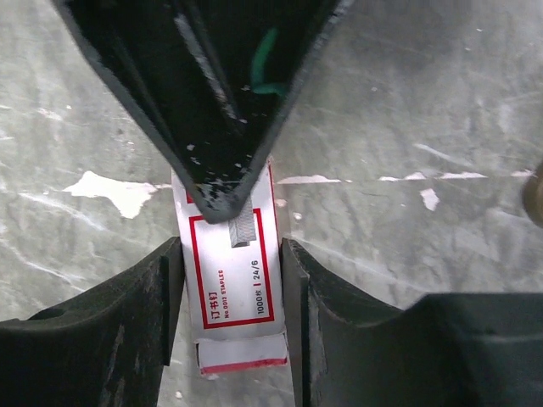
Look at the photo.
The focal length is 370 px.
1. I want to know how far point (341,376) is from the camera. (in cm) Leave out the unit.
6.3
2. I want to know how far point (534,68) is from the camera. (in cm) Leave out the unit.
15.1
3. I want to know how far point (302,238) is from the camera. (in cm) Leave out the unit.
15.5
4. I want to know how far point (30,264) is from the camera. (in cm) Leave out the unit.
15.4
